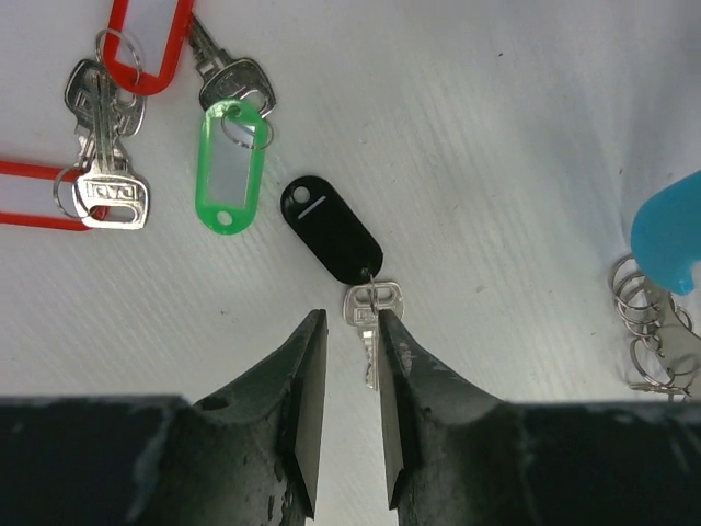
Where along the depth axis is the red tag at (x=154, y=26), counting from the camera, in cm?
Estimated at 13.3cm.
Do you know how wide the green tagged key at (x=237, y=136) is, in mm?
22mm or so.
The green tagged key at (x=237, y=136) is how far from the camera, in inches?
Close to 5.8in.
